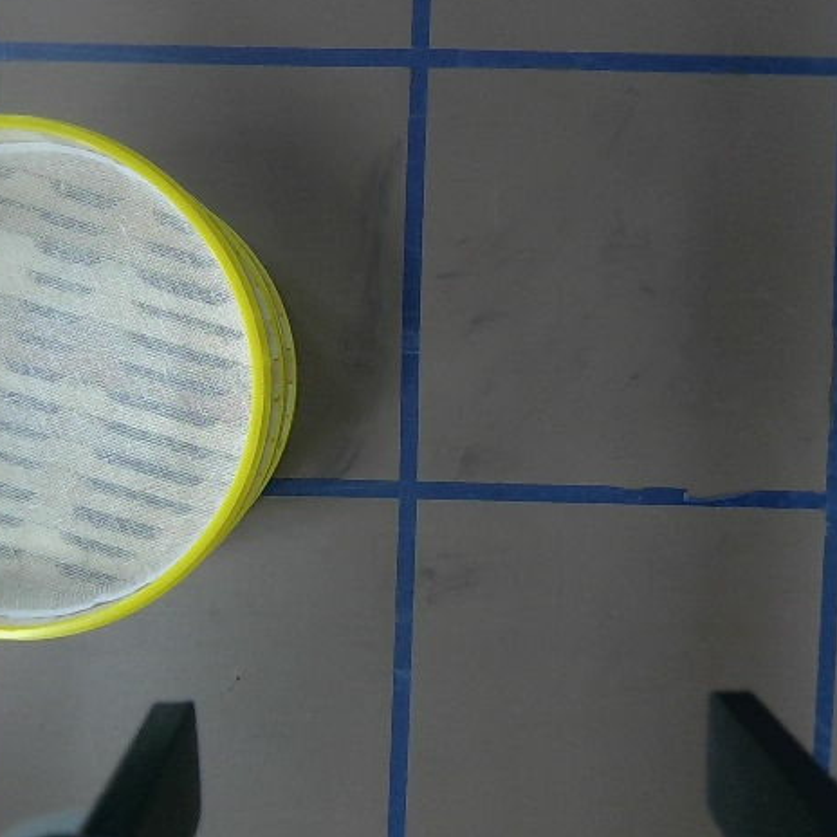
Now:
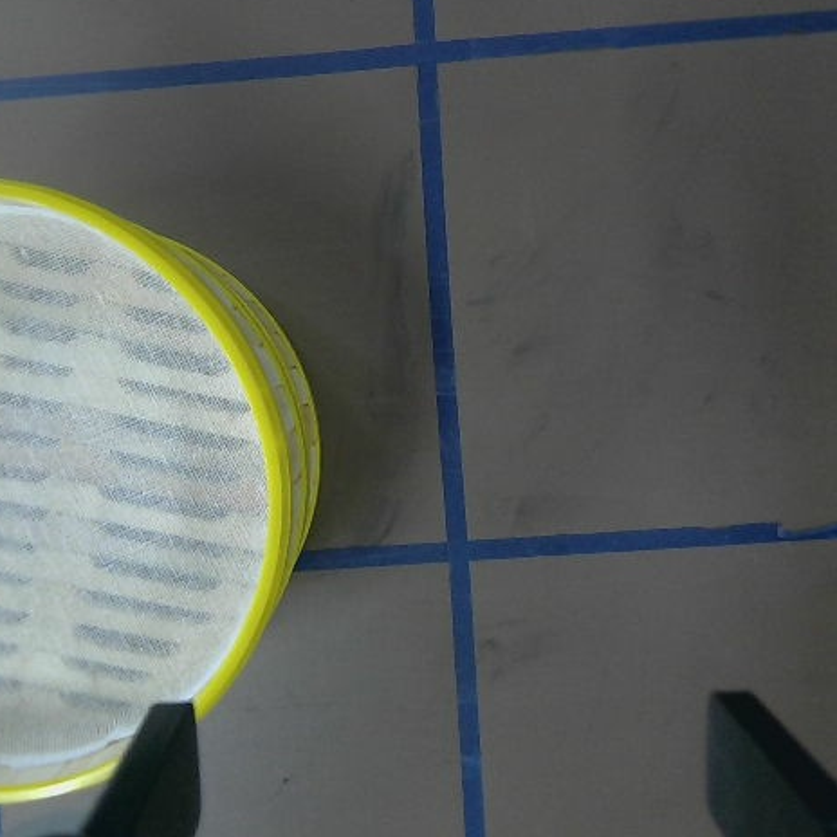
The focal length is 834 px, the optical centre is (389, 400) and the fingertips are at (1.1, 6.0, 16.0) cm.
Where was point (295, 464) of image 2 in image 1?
[276, 386]
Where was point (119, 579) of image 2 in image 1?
[116, 470]
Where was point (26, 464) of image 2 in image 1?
[46, 365]
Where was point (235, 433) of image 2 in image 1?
[228, 355]
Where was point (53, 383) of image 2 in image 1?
[76, 299]
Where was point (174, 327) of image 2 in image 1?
[183, 261]
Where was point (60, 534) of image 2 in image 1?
[69, 427]
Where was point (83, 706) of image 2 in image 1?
[74, 575]
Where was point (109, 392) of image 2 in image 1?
[123, 311]
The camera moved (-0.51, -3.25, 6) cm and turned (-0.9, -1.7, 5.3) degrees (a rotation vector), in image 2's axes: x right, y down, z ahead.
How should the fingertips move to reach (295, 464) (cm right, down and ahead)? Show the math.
In image 1: (276, 386)
Lens distortion: small
With the camera's turn undone = (276, 386) rotated by (0.9, 1.7, -5.3) degrees = (300, 382)
Shift in y = 382 - 464 = -82 px
Pixels from centre = 382 - 400 = -18 px
Depth = (focal length * move down - pixels from centre * move ahead) / shift = (834 * (-3.25) - (-18) * 6) / (-82) = (-2710.5 - (-108)) / (-82) = -2602.5 / (-82) = 31.7 cm
Right of the camera = (x - centre x) * depth / focal length = (295 - 389) * 31.7 / 834 = -3.6 cm
Down from the camera = (y - centre y) * depth / focal length = (464 - 400) * 31.7 / 834 = 2.4 cm
From the fingertips = (right, down, depth) - fingertips = (-3.6, 2.4, 31.7) - (1.1, 6.0, 16.0) = (-4.7, -3.6, 15.7) cm
Between the fingers? no
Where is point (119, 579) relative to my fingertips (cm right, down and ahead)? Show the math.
In image 1: (116, 470)
Lens distortion: small
With the camera's turn undone = (116, 470) rotated by (0.9, 1.7, -5.3) degrees = (150, 480)
Shift in y = 480 - 579 = -99 px
Pixels from centre = 480 - 400 = 80 px
Depth = (focal length * move down - pixels from centre * move ahead) / shift = (834 * (-3.25) - 80 * 6) / (-99) = (-2710.5 - 480) / (-99) = -3190.5 / (-99) = 32.2 cm
Right of the camera = (x - centre x) * depth / focal length = (119 - 389) * 32.2 / 834 = -10.4 cm
Down from the camera = (y - centre y) * depth / focal length = (579 - 400) * 32.2 / 834 = 6.9 cm
From the fingertips = (right, down, depth) - fingertips = (-10.4, 6.9, 32.2) - (1.1, 6.0, 16.0) = (-11.5, 0.9, 16.2) cm
Between the fingers? no
